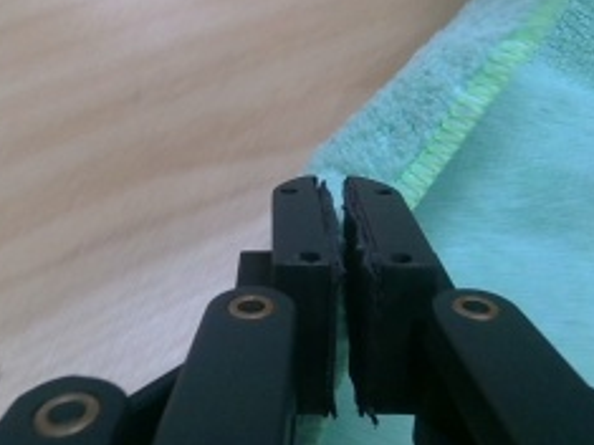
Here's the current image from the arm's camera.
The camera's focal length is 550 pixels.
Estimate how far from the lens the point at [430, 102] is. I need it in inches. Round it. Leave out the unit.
5
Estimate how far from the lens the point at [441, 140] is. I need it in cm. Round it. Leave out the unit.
13
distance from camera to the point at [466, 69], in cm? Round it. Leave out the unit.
14
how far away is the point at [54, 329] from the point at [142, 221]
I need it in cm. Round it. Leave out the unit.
3
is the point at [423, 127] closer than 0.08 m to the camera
no
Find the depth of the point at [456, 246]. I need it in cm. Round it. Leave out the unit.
14
